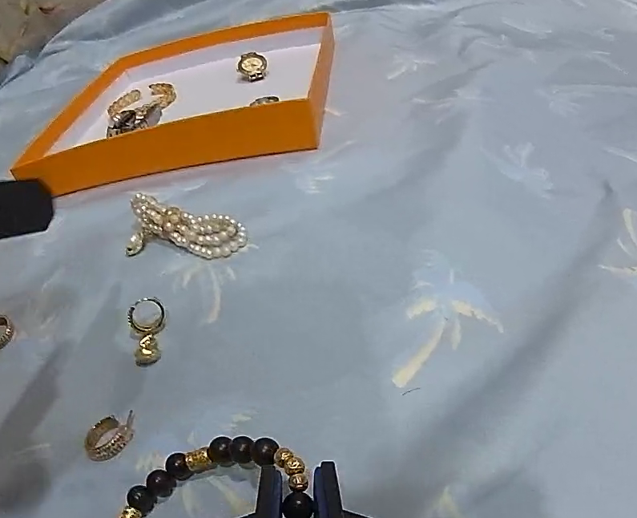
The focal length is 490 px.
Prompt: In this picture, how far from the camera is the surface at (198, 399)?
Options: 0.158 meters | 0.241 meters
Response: 0.158 meters

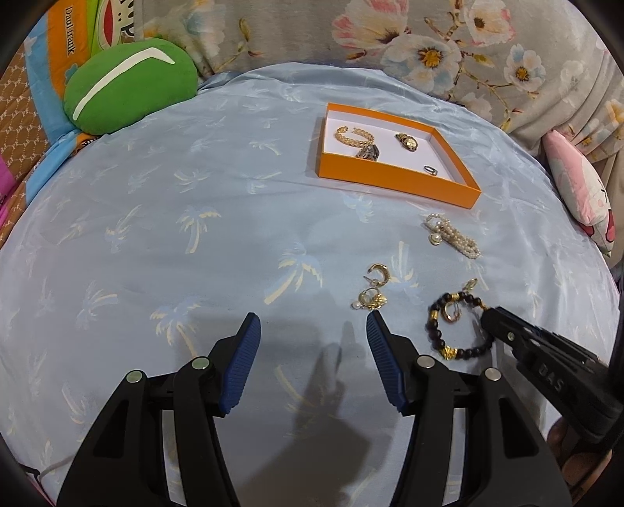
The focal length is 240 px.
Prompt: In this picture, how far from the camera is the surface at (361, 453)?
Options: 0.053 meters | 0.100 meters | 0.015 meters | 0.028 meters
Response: 0.100 meters

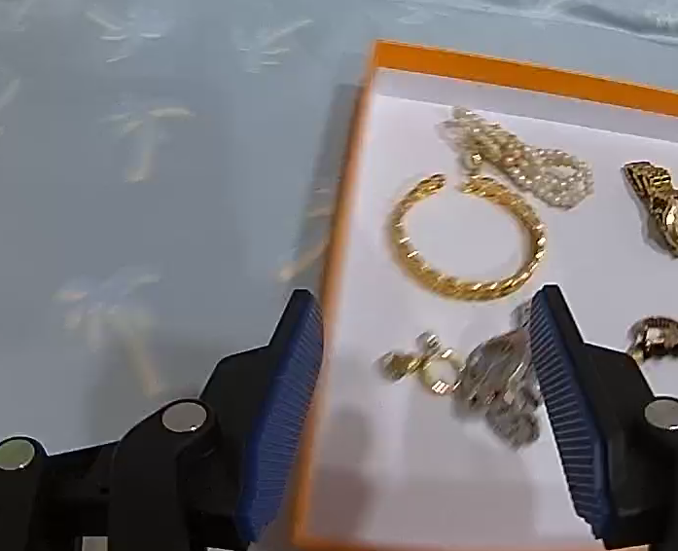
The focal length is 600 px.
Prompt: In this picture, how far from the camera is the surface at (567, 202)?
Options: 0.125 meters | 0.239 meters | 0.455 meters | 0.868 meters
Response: 0.239 meters

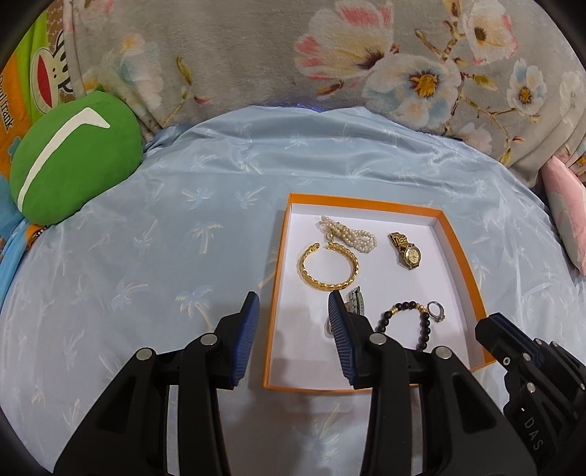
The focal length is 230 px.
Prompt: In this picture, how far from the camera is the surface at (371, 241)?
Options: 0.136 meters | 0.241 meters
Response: 0.241 meters

